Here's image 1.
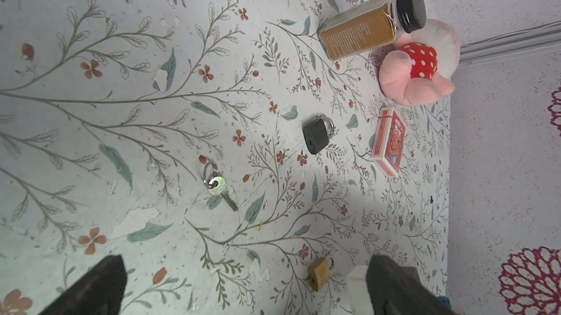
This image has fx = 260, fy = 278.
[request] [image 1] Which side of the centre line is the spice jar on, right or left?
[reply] Right.
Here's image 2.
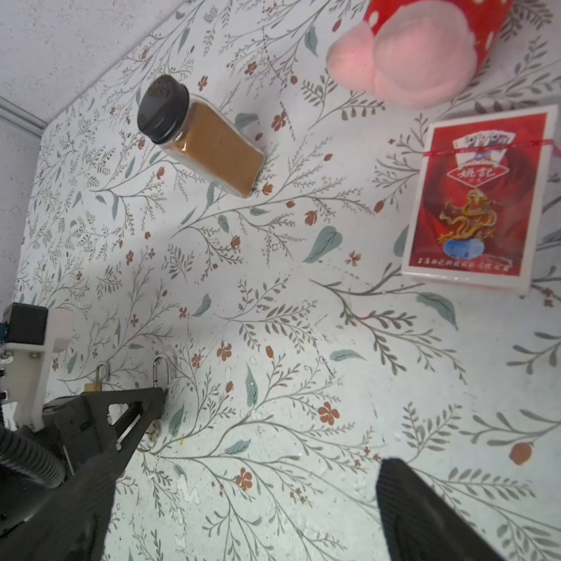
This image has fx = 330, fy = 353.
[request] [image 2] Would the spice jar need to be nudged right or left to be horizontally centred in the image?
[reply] Right.
